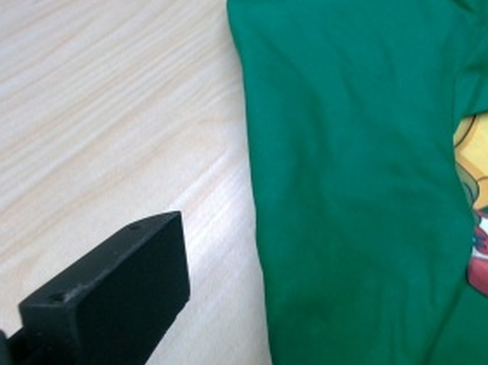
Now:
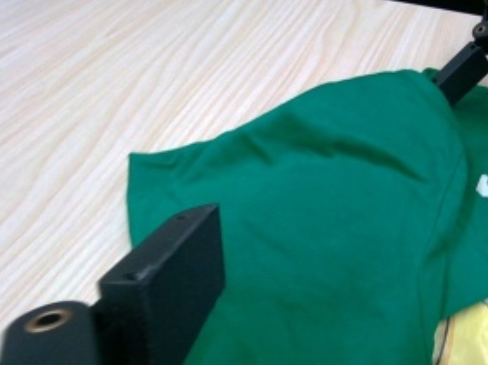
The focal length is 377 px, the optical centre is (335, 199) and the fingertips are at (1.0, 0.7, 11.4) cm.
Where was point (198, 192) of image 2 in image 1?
[286, 11]
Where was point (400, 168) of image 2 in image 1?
out of view
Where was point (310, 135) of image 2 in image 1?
out of view
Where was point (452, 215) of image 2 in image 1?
out of view
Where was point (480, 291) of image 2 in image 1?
out of view
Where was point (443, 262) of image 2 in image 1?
[477, 78]
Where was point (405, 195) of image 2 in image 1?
[455, 16]
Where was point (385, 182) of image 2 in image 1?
[439, 6]
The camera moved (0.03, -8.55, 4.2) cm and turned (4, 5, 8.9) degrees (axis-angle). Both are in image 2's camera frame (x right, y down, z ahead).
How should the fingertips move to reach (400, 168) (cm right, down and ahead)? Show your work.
In image 1: out of view, so can't triangulate
Depth by eye ~ 16.7 cm
Right of the camera = (x - centre x) * depth / focal length = (400 - 335) * 16.7 / 377 = 2.9 cm
Down from the camera = (y - centre y) * depth / focal length = (168 - 199) * 16.7 / 377 = -1.4 cm
Offset = (right, down, depth) - fingertips = (2.9, -1.4, 16.7) - (1.0, 0.7, 11.4) = (1.9, -2.1, 5.3) cm
Between the fingers? no
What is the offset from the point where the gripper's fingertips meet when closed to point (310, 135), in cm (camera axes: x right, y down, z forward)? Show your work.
In image 1: out of view, so can't triangulate
Depth by eye ~ 16.9 cm
Right of the camera = (x - centre x) * depth / focal length = (310 - 335) * 16.9 / 377 = -1.1 cm
Down from the camera = (y - centre y) * depth / focal length = (135 - 199) * 16.9 / 377 = -2.9 cm
Offset = (right, down, depth) - fingertips = (-1.1, -2.9, 16.9) - (1.0, 0.7, 11.4) = (-2.1, -3.6, 5.5) cm
Between the fingers? no
